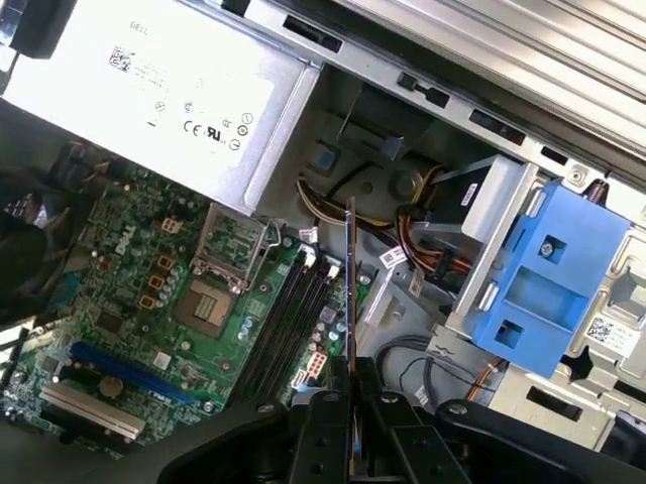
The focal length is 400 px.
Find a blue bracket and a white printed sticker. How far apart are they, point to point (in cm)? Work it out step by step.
Blue bracket: pixel (559, 251), depth ≈ 18.3 cm
White printed sticker: pixel (620, 338), depth ≈ 19.3 cm
Offset in the image plane ≈ 5.6 cm
Depth offset = 19.3 - 18.3 = 1.0 cm
Total distance = √(offset in the image plane² + depth offset²) = √(5.6² + 1.0²) = 5.7 cm
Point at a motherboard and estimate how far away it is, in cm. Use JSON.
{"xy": [192, 310], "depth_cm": 33.3}
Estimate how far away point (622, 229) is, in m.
0.180
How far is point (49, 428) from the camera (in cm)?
34.0
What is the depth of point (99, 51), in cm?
18.4
